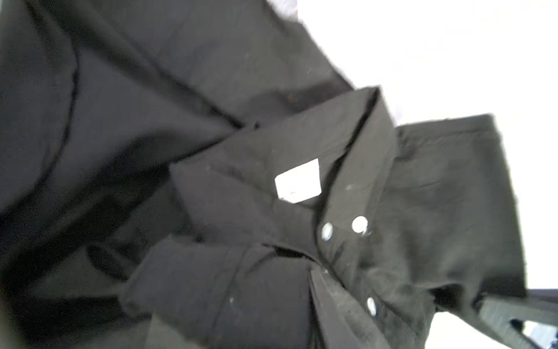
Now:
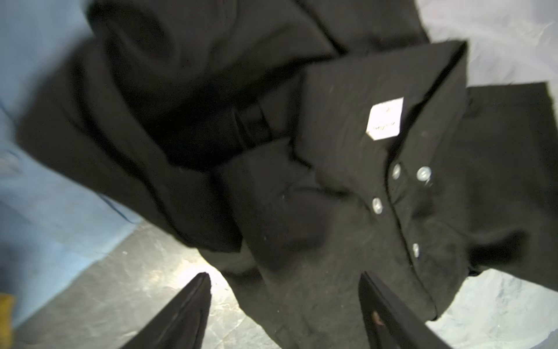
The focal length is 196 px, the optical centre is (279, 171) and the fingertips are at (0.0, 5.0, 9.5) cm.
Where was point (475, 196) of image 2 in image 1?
[412, 245]
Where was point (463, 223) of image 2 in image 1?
[405, 272]
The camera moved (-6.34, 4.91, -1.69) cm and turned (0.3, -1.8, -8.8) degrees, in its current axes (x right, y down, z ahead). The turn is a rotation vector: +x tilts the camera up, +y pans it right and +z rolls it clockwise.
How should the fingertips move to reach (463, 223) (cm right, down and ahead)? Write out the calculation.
In image 1: (405, 272)
Lens distortion: small
With the camera's turn undone = (405, 272) rotated by (-0.3, 1.8, 8.8) degrees = (397, 294)
Parallax in y = 294 − 223 = 71 px
Pixels from centre = 294 − 171 = 123 px
Depth = (focal length × move down − pixels from centre × move ahead) / parallax = (196 × 4.91 − 123 × (-1.69)) / 71 = (962.36 − (-207.87)) / 71 = 1170.23 / 71 = 16.5 cm
Right of the camera ≈ 15.6 cm
Down from the camera ≈ 4.1 cm
From the fingertips = (right, down, depth) − fingertips = (15.6, 4.1, 16.5) − (0.0, 5.0, 9.5) = (15.6, -0.9, 7.0) cm
Would the fingertips close on that exact spot? no
